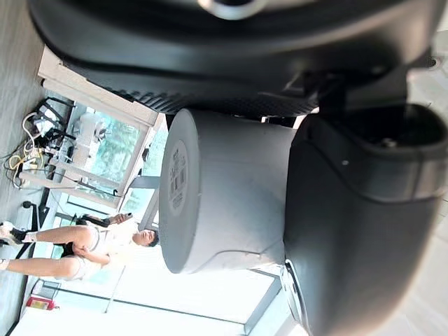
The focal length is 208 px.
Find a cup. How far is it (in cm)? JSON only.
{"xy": [224, 196], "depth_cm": 6.4}
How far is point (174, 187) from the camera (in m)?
0.08
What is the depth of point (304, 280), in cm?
6.2
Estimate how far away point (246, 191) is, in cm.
6.6
